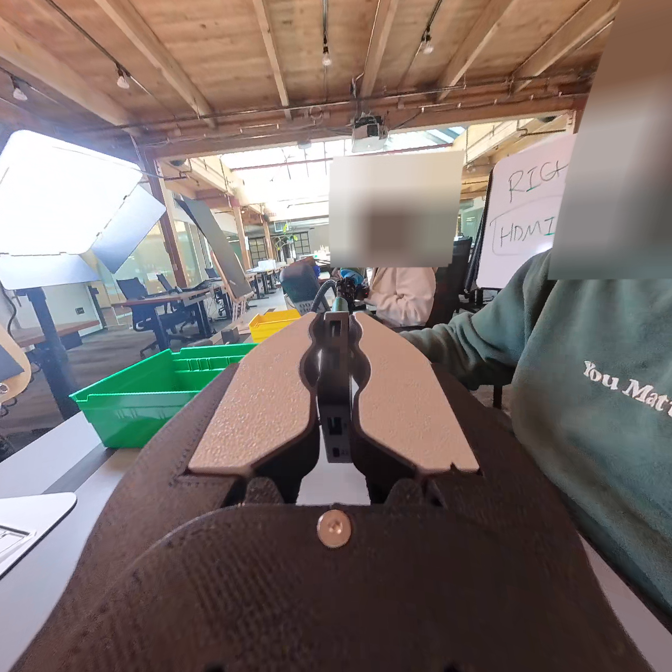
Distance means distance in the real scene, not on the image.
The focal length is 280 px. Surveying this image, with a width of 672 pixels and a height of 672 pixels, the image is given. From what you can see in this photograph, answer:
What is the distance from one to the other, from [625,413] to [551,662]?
11.98 inches

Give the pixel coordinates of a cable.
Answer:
(320, 294)

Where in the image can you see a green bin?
[145, 392]

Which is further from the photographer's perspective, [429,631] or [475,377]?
[475,377]

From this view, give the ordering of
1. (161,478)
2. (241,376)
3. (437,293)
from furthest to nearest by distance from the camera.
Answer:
(437,293), (241,376), (161,478)

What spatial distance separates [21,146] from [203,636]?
0.667 m

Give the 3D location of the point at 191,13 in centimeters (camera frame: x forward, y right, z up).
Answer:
(279.4, -142.7, 320.0)

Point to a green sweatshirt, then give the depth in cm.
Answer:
(581,400), 28.2 cm

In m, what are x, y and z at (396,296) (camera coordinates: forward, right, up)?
(1.094, 0.236, 0.153)

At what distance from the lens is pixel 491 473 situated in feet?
0.206

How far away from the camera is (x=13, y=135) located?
0.401 meters

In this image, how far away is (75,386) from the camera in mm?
682

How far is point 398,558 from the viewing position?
0.152 ft

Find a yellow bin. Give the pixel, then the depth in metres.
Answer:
[269,323], 0.944 metres

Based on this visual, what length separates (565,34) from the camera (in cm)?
355.0

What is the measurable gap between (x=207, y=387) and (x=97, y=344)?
5869mm

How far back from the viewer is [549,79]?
448.0cm

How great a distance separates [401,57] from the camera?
376.2 centimetres

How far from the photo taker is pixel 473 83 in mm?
4420

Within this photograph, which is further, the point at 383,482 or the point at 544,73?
the point at 544,73

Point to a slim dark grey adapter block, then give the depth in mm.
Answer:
(334, 385), 120 mm

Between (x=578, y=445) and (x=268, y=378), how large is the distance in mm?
331
